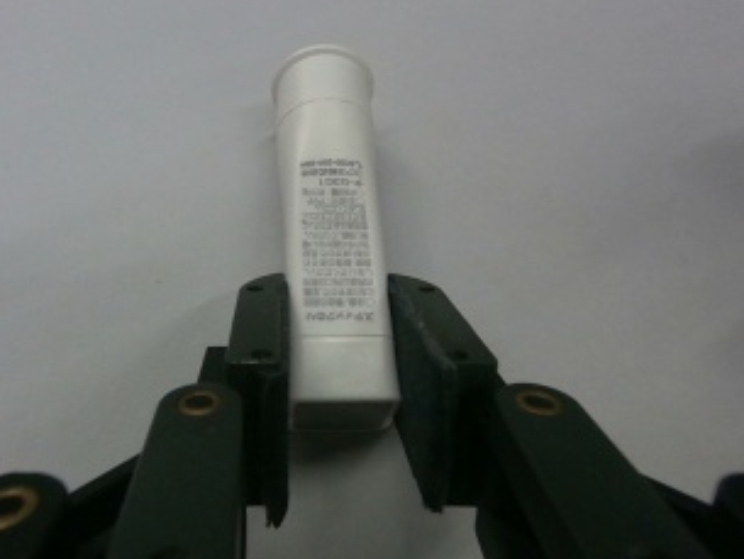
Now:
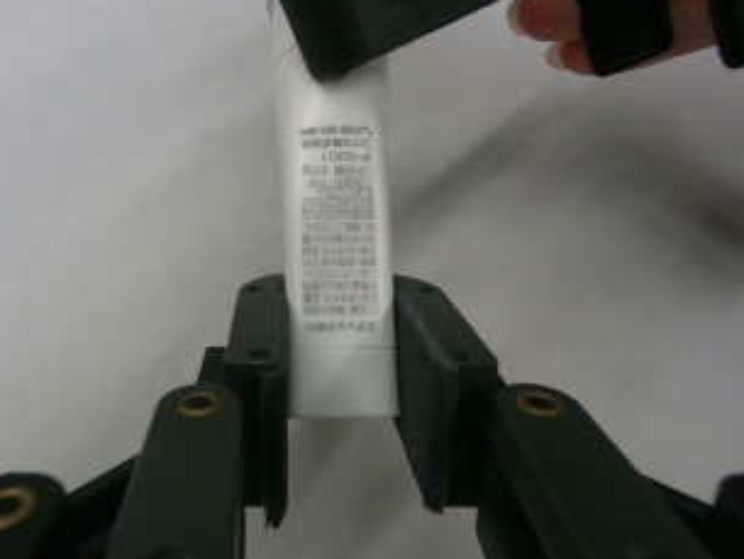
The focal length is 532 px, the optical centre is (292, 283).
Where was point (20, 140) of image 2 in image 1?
[123, 302]
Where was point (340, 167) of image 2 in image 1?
moved
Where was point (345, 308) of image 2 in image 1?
moved
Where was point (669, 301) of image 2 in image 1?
out of view
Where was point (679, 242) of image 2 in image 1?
out of view
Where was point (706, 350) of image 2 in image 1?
out of view
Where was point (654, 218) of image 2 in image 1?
out of view
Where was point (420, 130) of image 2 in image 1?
out of view
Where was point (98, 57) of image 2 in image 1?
[249, 159]
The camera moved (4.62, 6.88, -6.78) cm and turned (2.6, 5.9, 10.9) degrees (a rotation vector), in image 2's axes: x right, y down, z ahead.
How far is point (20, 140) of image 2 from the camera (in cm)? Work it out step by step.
Match in image 1: (123, 302)
Lens distortion: small
With the camera's turn undone = (123, 302) rotated by (-2.6, -5.9, -10.9) degrees = (69, 366)
Parallax in y = 366 - 140 = 226 px
Pixels from centre = 366 - 283 = 83 px
Depth = (focal length * move down - pixels from centre * move ahead) / parallax = (532 * 6.88 - 83 * (-6.78)) / 226 = (3660.16 - (-562.74)) / 226 = 4222.9 / 226 = 18.7 cm
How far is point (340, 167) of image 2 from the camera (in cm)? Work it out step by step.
Match in image 1: it moved, so can't triangulate
Depth ≈ 9.5 cm
